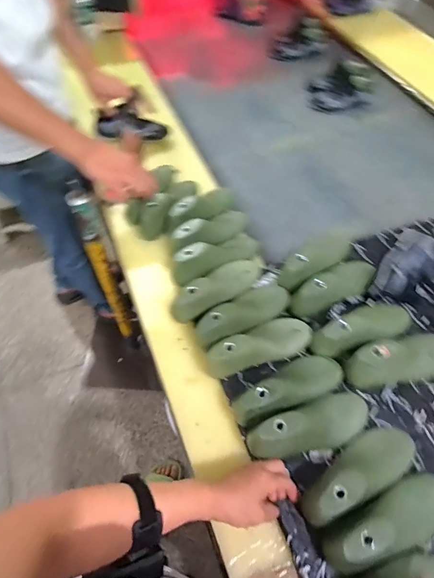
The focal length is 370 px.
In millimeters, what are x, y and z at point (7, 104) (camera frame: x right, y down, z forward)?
(-339, -299, 592)

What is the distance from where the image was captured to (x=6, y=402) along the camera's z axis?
130.0 cm

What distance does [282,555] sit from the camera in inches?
20.00

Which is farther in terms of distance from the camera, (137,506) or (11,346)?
(11,346)

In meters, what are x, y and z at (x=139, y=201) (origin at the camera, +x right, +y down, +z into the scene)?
(-0.164, -0.187, 0.788)

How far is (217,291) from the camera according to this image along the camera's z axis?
2.082 feet

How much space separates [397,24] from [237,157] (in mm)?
958

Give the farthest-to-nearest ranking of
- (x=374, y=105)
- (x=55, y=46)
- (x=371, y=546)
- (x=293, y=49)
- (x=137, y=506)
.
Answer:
(x=293, y=49), (x=374, y=105), (x=55, y=46), (x=371, y=546), (x=137, y=506)

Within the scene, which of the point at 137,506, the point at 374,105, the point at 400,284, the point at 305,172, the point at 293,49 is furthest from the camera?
the point at 293,49

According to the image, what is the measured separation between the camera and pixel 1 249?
158.6 cm

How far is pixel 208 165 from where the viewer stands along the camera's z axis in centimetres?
99.7

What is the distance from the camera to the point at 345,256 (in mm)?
743

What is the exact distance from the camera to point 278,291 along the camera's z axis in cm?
68.7

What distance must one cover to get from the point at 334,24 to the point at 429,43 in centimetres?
35.0

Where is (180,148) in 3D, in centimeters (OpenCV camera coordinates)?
(-9.5, -36.5, 96.3)

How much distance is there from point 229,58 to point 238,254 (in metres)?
1.324

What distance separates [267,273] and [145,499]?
450mm

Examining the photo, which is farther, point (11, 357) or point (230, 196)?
point (11, 357)

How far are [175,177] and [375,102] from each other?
2.373ft

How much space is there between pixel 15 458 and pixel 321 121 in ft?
4.694

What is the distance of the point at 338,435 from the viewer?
0.548 m

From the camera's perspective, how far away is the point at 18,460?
4.027 feet
